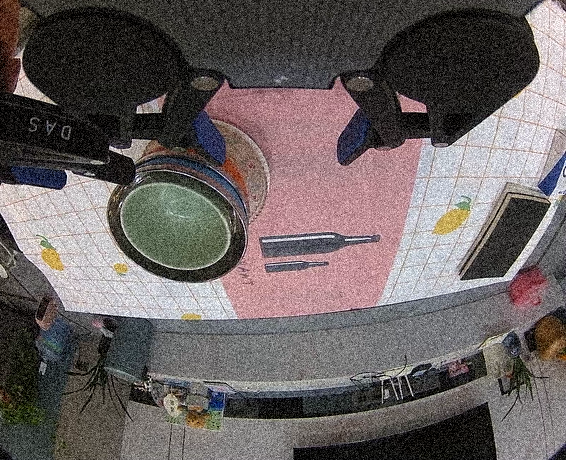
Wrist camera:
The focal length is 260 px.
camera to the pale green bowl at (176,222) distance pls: Approximately 23.3 centimeters.
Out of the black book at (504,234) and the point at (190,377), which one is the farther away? That would be the point at (190,377).
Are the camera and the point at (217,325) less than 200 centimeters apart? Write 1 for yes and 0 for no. 1
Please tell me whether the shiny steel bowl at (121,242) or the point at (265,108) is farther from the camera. Looks like the point at (265,108).
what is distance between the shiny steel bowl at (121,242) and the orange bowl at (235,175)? Best guess: 12.1 centimeters.
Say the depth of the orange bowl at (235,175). 20.4 centimeters or so.
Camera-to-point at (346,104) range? Estimated at 24.2 centimeters.
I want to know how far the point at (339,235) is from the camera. Somewhere near 36.3 centimeters.
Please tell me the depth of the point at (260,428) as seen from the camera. 119.8 centimeters from the camera.
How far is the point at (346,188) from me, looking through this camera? The depth is 31.1 centimeters.
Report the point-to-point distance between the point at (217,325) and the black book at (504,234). About 139.2 centimeters apart.
